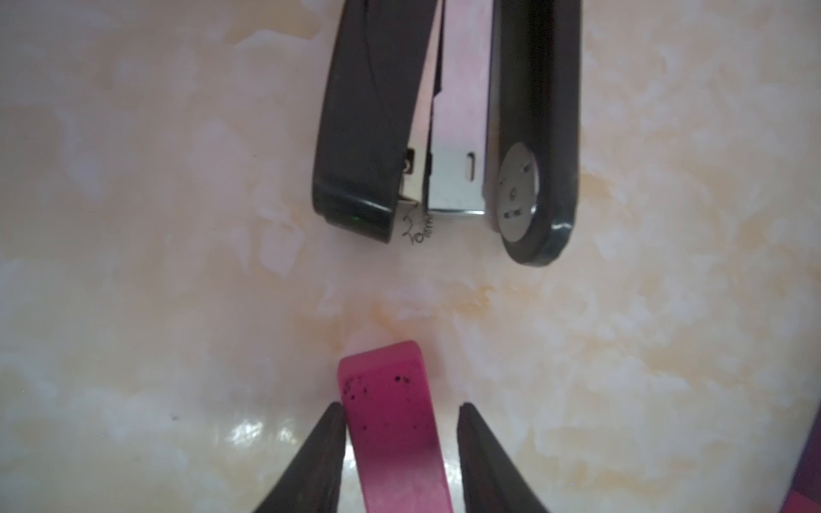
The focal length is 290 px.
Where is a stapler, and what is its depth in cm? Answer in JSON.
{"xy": [368, 133], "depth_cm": 7.7}
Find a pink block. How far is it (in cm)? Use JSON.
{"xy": [386, 444], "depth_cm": 9.5}
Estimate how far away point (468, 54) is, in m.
0.08
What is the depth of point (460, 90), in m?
0.08
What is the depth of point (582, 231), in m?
0.12
